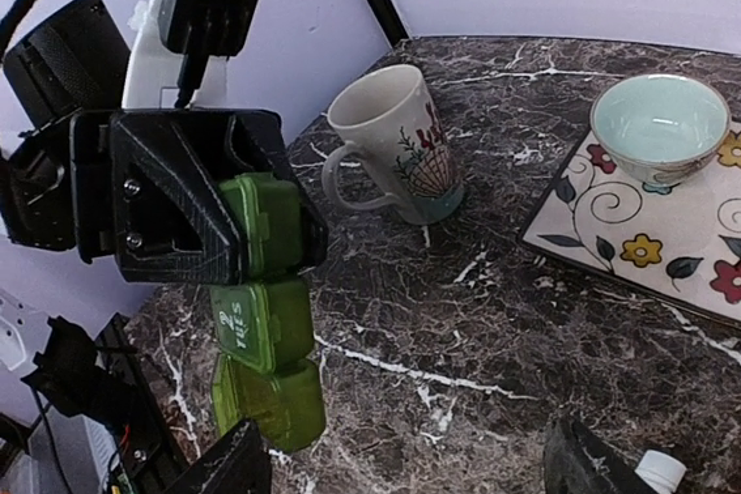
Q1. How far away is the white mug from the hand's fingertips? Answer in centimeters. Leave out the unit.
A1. 29.9

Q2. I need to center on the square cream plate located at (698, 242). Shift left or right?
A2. right

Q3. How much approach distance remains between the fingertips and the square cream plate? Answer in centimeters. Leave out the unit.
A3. 19.7

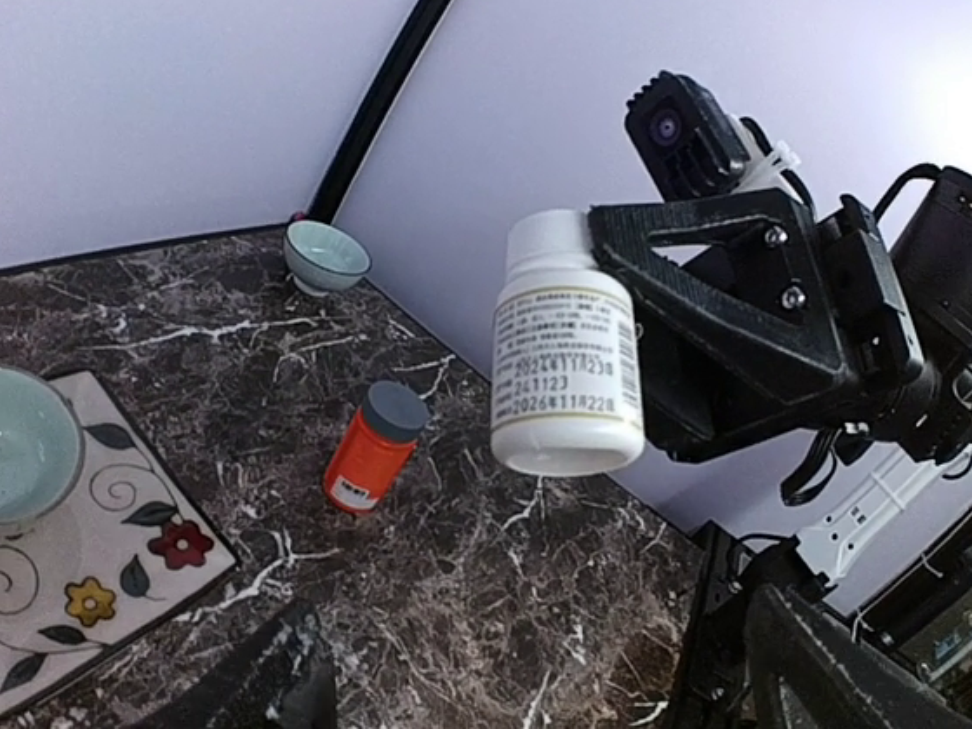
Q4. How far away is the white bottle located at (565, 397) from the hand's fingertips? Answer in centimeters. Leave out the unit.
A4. 4.6

